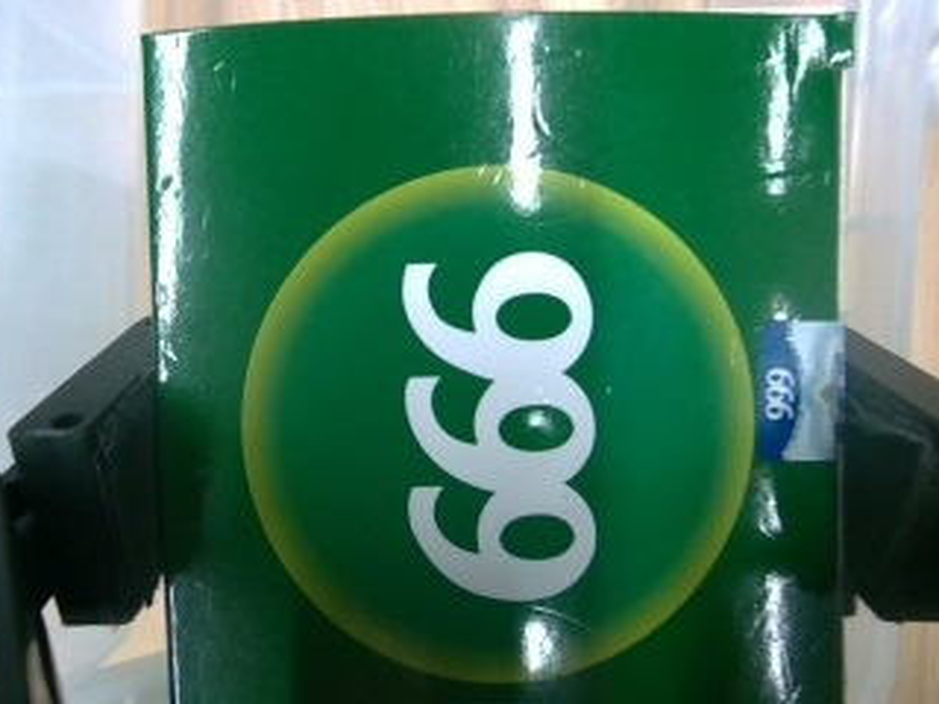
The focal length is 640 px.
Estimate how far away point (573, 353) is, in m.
0.072
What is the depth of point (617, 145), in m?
0.070
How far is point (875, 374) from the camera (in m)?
0.076
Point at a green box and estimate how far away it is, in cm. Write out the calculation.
Position in the image: (494, 209)
Edge pixels: (161, 360), (839, 356)
Apparent size = sqrt((839 - 161)^2 + (360 - 356)^2) = 678 px
Actual size ≈ 8.0 cm
Distance from the camera = focal length * actual size / apparent size = 640 * 8.0 / 678 = 7.6 cm
